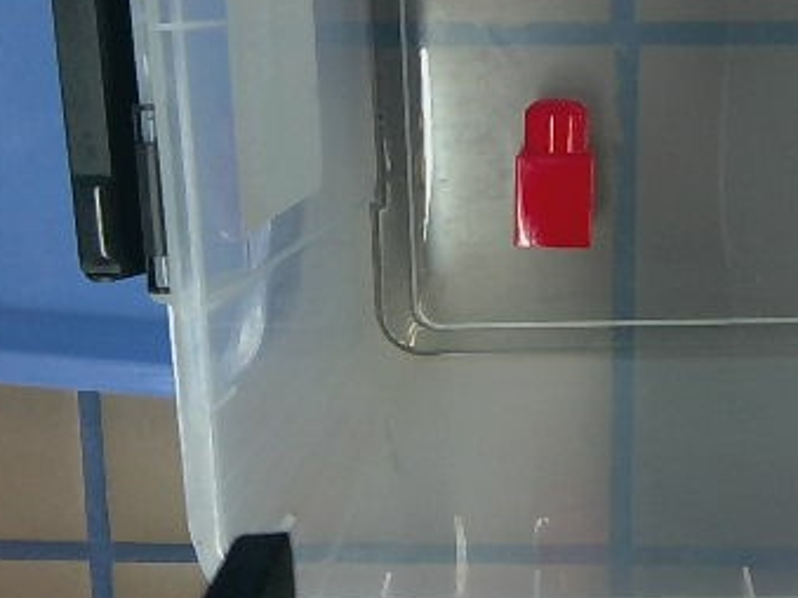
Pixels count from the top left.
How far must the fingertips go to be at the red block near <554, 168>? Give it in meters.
~0.274 m
